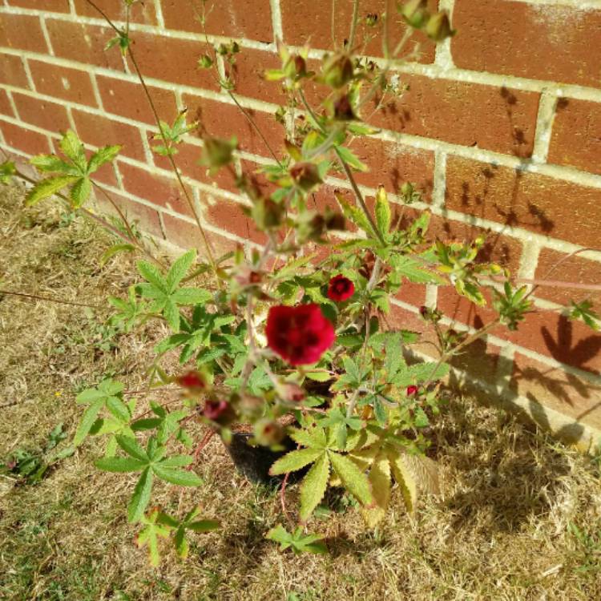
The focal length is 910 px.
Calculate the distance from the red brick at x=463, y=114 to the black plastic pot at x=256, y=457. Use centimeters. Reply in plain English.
distance from the red brick at x=463, y=114 to the black plastic pot at x=256, y=457 is roughly 48.8 cm
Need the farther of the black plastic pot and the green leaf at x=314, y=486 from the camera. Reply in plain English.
Of the black plastic pot and the green leaf at x=314, y=486, the one sitting further away is the black plastic pot.
